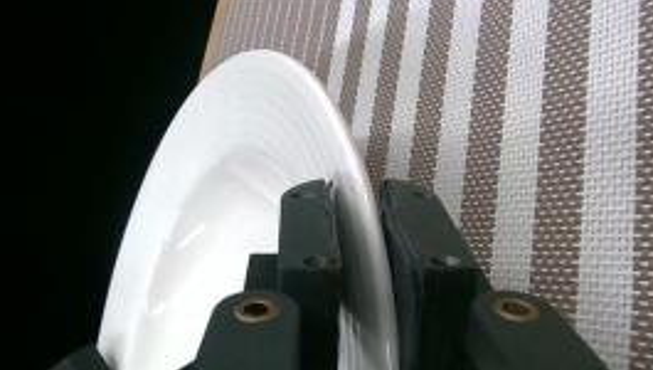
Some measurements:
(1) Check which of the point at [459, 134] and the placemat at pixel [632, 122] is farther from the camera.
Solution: The point at [459, 134]
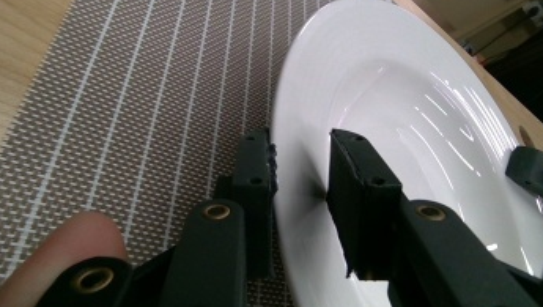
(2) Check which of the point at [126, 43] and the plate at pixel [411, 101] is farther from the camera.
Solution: The plate at pixel [411, 101]
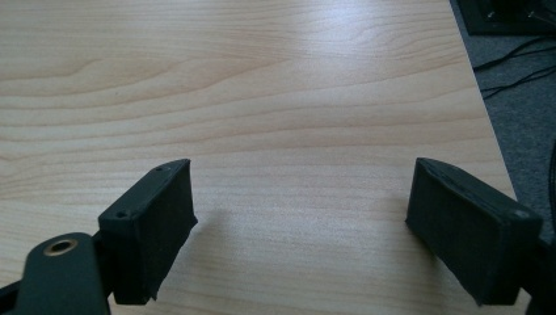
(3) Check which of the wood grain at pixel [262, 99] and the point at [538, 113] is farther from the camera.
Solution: The point at [538, 113]
